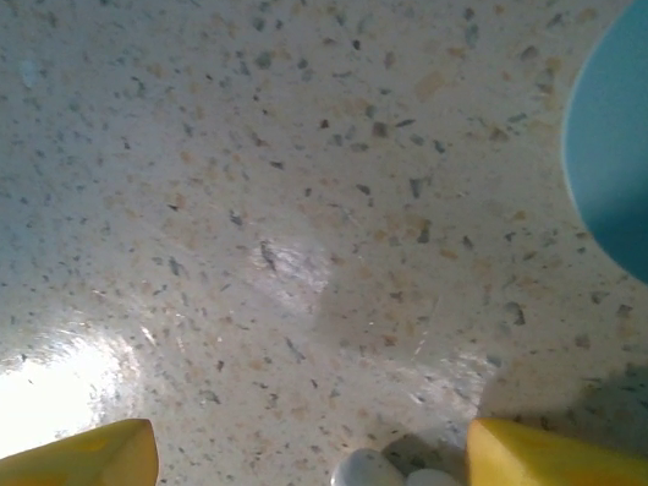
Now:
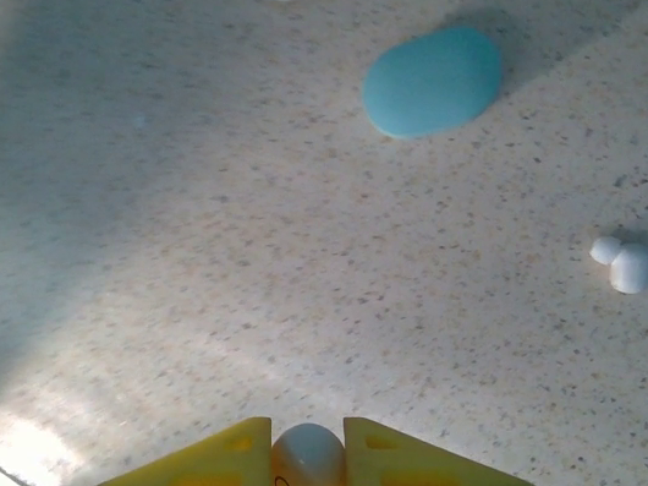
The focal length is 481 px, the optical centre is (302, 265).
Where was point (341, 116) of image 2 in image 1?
[466, 135]
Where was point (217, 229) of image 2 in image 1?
[164, 319]
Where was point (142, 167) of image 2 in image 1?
[42, 165]
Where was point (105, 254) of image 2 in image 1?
[9, 298]
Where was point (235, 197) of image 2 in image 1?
[196, 270]
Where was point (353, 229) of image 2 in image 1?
[449, 423]
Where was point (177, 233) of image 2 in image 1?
[103, 303]
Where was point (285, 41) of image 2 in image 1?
out of view
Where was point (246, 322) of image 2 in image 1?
out of view
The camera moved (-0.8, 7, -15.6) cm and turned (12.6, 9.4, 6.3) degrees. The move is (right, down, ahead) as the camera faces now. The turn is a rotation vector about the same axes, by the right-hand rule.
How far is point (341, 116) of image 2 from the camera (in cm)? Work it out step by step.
In image 1: (466, 135)
Lens distortion: small
Corrected for the turn = (466, 135) rotated by (-12.6, -9.4, -6.3) degrees = (369, 235)
Parallax in y = 235 - 116 = 119 px
Pixels from centre = 235 - 265 = -30 px
Depth = (focal length × move down - pixels from centre × move ahead) / parallax = (481 × 7 - (-30) × (-15.6)) / 119 = (3367 - 468) / 119 = 2899 / 119 = 24.4 cm
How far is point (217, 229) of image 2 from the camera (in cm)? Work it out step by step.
In image 1: (164, 319)
Lens distortion: small
Corrected for the turn = (164, 319) rotated by (-12.6, -9.4, -6.3) degrees = (77, 460)
Parallax in y = 460 - 229 = 231 px
Pixels from centre = 460 - 265 = 195 px
Depth = (focal length × move down - pixels from centre × move ahead) / parallax = (481 × 7 - 195 × (-15.6)) / 231 = (3367 - (-3042)) / 231 = 6409 / 231 = 27.7 cm
